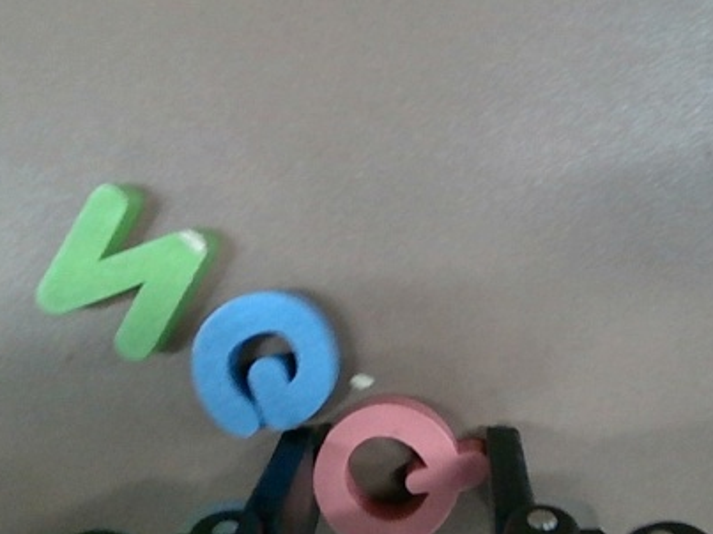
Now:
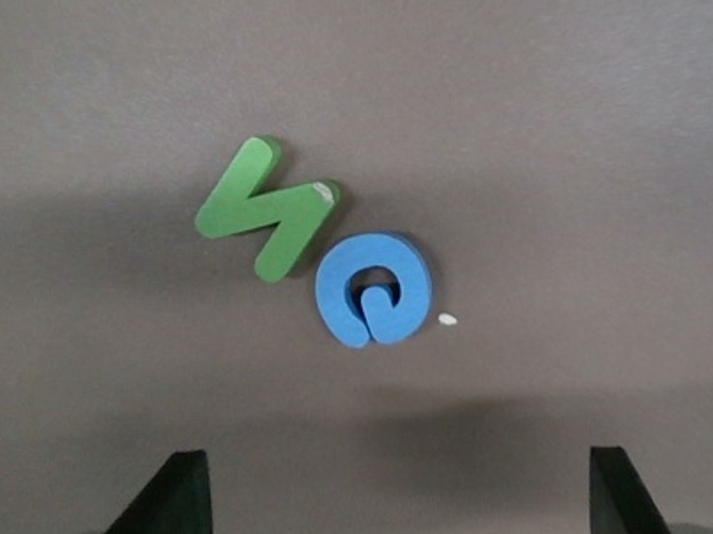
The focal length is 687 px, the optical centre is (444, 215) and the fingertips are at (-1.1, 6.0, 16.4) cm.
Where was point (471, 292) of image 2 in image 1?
[385, 350]
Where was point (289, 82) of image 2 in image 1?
[144, 118]
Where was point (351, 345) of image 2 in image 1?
[238, 435]
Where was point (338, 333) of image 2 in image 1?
[222, 420]
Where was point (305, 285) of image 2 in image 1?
[181, 363]
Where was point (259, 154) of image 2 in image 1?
[111, 205]
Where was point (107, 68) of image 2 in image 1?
out of view
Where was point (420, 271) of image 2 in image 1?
[320, 334]
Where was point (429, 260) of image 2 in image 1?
[332, 318]
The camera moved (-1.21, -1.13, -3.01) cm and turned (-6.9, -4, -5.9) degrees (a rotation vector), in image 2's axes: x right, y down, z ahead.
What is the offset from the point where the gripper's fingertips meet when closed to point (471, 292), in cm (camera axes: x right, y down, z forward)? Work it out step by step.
Match in image 1: (385, 350)
Lens distortion: small
Corrected for the turn = (385, 350) rotated by (6.9, 4, 5.9) degrees = (425, 261)
Parallax in x = 425 - 471 = -46 px
Pixels from centre = 425 - 444 = -19 px
Depth = (focal length × move right - pixels from centre × move ahead) / parallax = (687 × (-1.21) - (-19) × (-3.01)) / (-46) = (-831.27 - 57.19) / (-46) = -888.46 / (-46) = 19.3 cm
Right of the camera = (x - centre x) × depth / focal length = (471 - 444) × 19.3 / 687 = 0.8 cm
Down from the camera = (y - centre y) × depth / focal length = (292 - 215) × 19.3 / 687 = 2.2 cm
Offset = (right, down, depth) - fingertips = (0.8, 2.2, 19.3) - (-1.1, 6.0, 16.4) = (1.9, -3.8, 2.9) cm
Would closing now pinch that exact spot? no
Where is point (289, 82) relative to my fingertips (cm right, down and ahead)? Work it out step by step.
Match in image 1: (144, 118)
Lens distortion: small
Corrected for the turn = (144, 118) rotated by (6.9, 4, 5.9) degrees = (208, 7)
Parallax in x = 208 - 289 = -81 px
Pixels from centre = 208 - 444 = -236 px
Depth = (focal length × move right - pixels from centre × move ahead) / parallax = (687 × (-1.21) - (-236) × (-3.01)) / (-81) = (-831.27 - 710.36) / (-81) = -1541.63 / (-81) = 19.0 cm
Right of the camera = (x - centre x) × depth / focal length = (289 - 444) × 19.0 / 687 = -4.3 cm
Down from the camera = (y - centre y) × depth / focal length = (82 - 215) × 19.0 / 687 = -3.7 cm
Offset = (right, down, depth) - fingertips = (-4.3, -3.7, 19.0) - (-1.1, 6.0, 16.4) = (-3.2, -9.7, 2.6) cm
Would closing now pinch that exact spot? no
